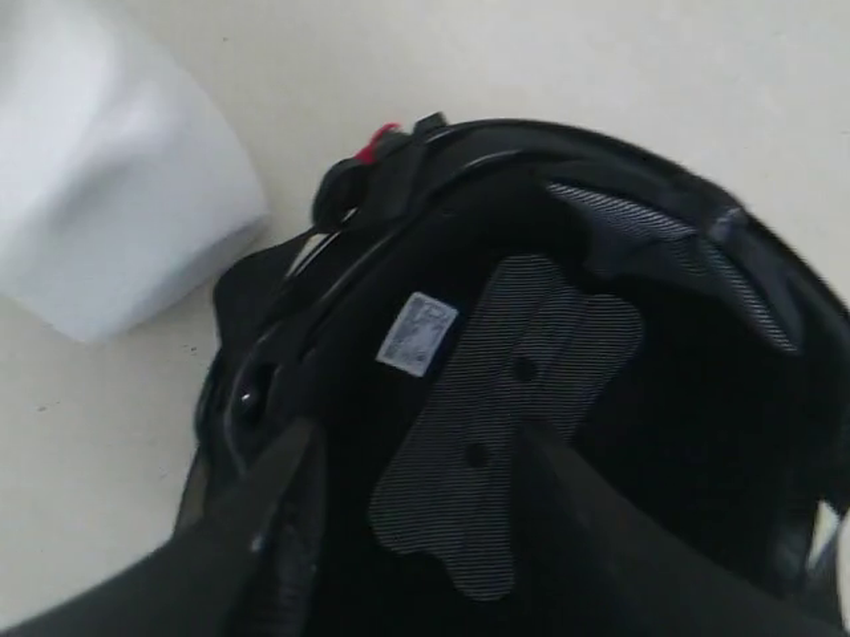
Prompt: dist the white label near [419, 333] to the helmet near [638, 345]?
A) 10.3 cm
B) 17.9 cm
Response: A

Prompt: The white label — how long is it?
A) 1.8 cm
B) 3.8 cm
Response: B

